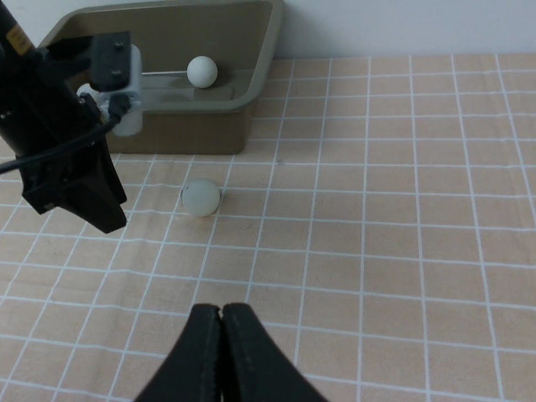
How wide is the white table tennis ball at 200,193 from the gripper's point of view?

Roughly 3.9 cm.

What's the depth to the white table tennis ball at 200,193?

Maybe 50.1 cm.

